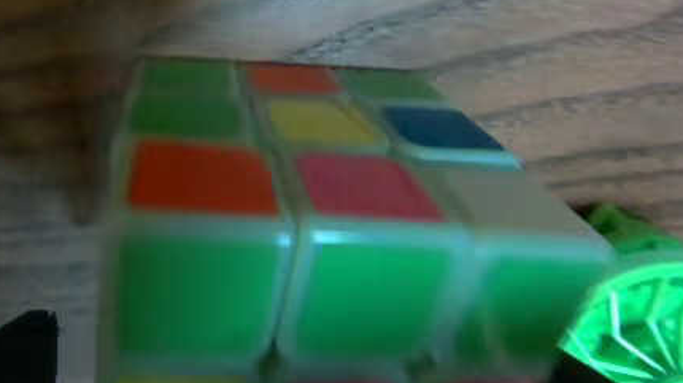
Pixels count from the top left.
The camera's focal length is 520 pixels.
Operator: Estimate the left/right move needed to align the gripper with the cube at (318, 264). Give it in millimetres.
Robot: right 6 mm
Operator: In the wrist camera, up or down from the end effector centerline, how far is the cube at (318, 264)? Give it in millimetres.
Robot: up 38 mm
